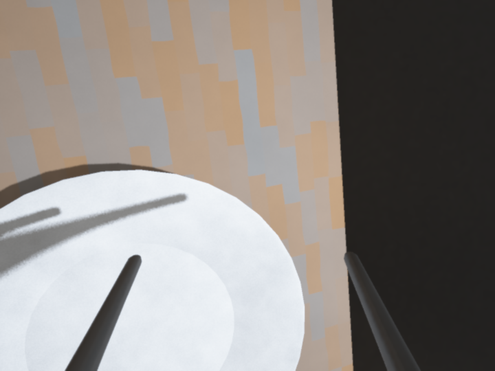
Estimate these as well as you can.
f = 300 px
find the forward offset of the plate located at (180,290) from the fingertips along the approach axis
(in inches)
2.1
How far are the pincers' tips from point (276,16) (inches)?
6.5
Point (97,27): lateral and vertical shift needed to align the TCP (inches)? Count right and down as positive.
-3.3, -3.1
